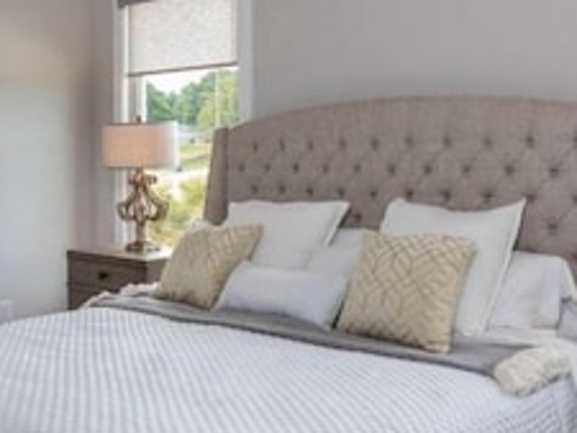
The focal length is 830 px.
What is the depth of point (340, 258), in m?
3.340
